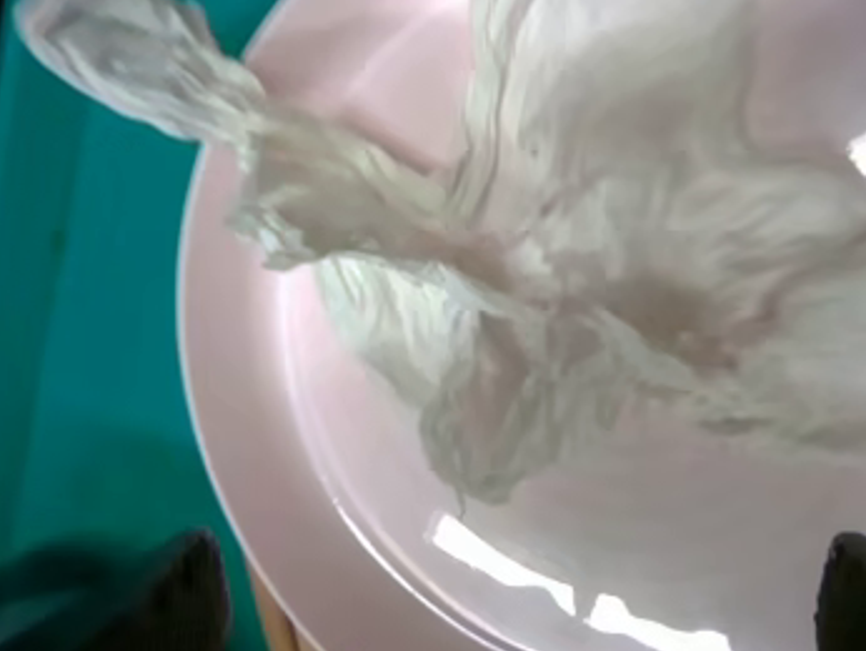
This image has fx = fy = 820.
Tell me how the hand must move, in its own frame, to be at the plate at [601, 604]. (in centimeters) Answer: It's 1.8 cm to the right, 6.6 cm down and 5.9 cm forward.
